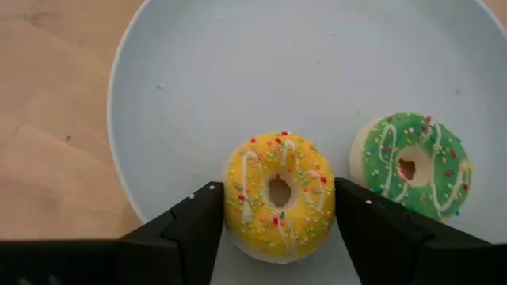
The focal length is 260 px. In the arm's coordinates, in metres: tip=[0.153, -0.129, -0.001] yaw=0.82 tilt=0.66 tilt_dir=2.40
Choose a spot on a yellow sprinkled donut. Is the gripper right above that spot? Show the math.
Yellow sprinkled donut: at (279, 197)
Going straight down, the gripper lands at: (280, 188)
Offset right in the image ≈ -0.001 m
Offset up in the image ≈ -0.005 m
Image right, in the arm's axes = (cos(yaw), sin(yaw)) = (cos(0.82), sin(0.82)) = (0.682, 0.731)
Image up, in the arm's axes = (-sin(yaw), cos(yaw)) = (-0.731, 0.682)
Move = offset right · image right + offset up · image up = -0.001 · (0.682, 0.731) + (-0.005) · (-0.731, 0.682) = (0.003, -0.004) m
New position = tip + move = (0.153, -0.129) + (0.003, -0.004) = (0.156, -0.133) m
Length of the move = √(0.003² + (-0.004)²) = 0.005 m
Lined up (within 0.02 m)? 0.005 < 0.02, so yes
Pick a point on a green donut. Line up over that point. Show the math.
Green donut: at (410, 165)
Going straight down, the gripper lands at: (280, 188)
Offset right in the image ≈ 0.058 m
Offset up in the image ≈ 0.011 m
Image right, in the arm's axes = (cos(yaw), sin(yaw)) = (cos(0.82), sin(0.82)) = (0.682, 0.731)
Image up, in the arm's axes = (-sin(yaw), cos(yaw)) = (-0.731, 0.682)
Move = offset right · image right + offset up · image up = 0.058 · (0.682, 0.731) + 0.011 · (-0.731, 0.682) = (0.032, 0.050) m
New position = tip + move = (0.153, -0.129) + (0.032, 0.050) = (0.185, -0.079) m
Length of the move = √(0.032² + 0.050²) = 0.059 m
Lined up before moving (within 0.02 m)? 0.059 ≥ 0.02, so no
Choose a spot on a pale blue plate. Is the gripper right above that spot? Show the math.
Pale blue plate: at (318, 55)
Going straight down, the gripper lands at: (280, 188)
Offset right in the image ≈ 0.021 m
Offset up in the image ≈ 0.068 m
Image right, in the arm's axes = (cos(yaw), sin(yaw)) = (cos(0.82), sin(0.82)) = (0.682, 0.731)
Image up, in the arm's axes = (-sin(yaw), cos(yaw)) = (-0.731, 0.682)
Move = offset right · image right + offset up · image up = 0.021 · (0.682, 0.731) + 0.068 · (-0.731, 0.682) = (-0.035, 0.062) m
New position = tip + move = (0.153, -0.129) + (-0.035, 0.062) = (0.118, -0.067) m
Length of the move = √((-0.035)² + 0.062²) = 0.071 m
Lined up (within 0.02 m)? 0.071 ≥ 0.02, so no
